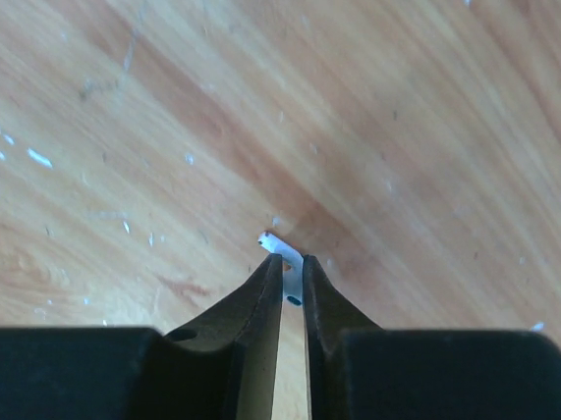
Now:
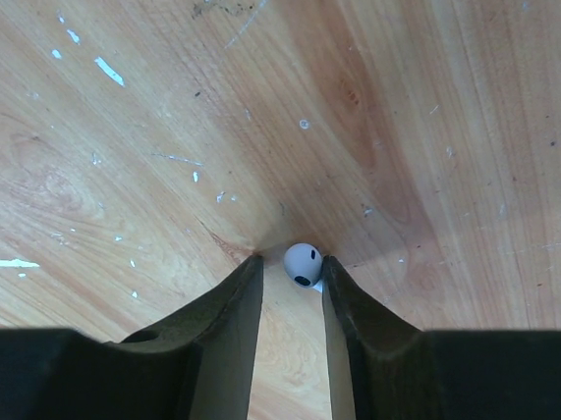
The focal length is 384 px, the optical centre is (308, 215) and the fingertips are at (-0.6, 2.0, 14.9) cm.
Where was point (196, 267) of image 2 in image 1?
[157, 314]
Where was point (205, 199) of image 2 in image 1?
[141, 245]
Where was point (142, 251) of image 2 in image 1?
[109, 309]
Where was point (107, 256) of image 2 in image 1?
[83, 321]
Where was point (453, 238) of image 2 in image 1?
[363, 228]
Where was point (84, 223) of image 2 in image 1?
[57, 292]
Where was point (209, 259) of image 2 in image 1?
[165, 303]
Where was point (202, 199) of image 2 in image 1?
[139, 245]
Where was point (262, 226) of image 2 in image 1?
[195, 258]
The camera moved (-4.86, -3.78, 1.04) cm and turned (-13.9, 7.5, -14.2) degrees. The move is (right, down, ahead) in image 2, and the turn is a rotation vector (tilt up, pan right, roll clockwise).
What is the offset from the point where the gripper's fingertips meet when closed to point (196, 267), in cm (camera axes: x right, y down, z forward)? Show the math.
Match in image 1: (157, 314)
Lens distortion: small
With the camera's turn undone = (157, 314) rotated by (13.9, -7.5, 14.2) degrees = (90, 175)
Disparity in x = 90 − 196 = -106 px
Pixels from centre = 90 − 308 = -218 px
Depth = (focal length × move right − pixels from centre × move ahead) / disparity = (384 × (-4.86) − (-218) × 1.04) / (-106) = (-1866.24 − (-226.72)) / (-106) = -1639.52 / (-106) = 15.5 cm
Right of the camera = (x − centre x) × depth / focal length = (196 − 308) × 15.5 / 384 = -4.5 cm
Down from the camera = (y − centre y) × depth / focal length = (267 − 215) × 15.5 / 384 = 2.1 cm
From the fingertips = (right, down, depth) − fingertips = (-4.5, 2.1, 15.5) − (-0.6, 2.0, 14.9) = (-3.9, 0.1, 0.6) cm
If I closed now, would that point be between the fingertips? maybe
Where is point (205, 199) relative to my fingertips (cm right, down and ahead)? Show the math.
Match in image 1: (141, 245)
Lens distortion: small
With the camera's turn undone = (141, 245) rotated by (13.9, -7.5, 14.2) degrees = (82, 98)
Disparity in x = 82 − 205 = -123 px
Pixels from centre = 82 − 308 = -226 px
Depth = (focal length × move right − pixels from centre × move ahead) / disparity = (384 × (-4.86) − (-226) × 1.04) / (-123) = (-1866.24 − (-235.04)) / (-123) = -1631.2 / (-123) = 13.3 cm
Right of the camera = (x − centre x) × depth / focal length = (205 − 308) × 13.3 / 384 = -3.6 cm
Down from the camera = (y − centre y) × depth / focal length = (199 − 215) × 13.3 / 384 = -0.6 cm
From the fingertips = (right, down, depth) − fingertips = (-3.6, -0.6, 13.3) − (-0.6, 2.0, 14.9) = (-3.0, -2.6, -1.6) cm
If I closed now, would that point be between the fingertips? no
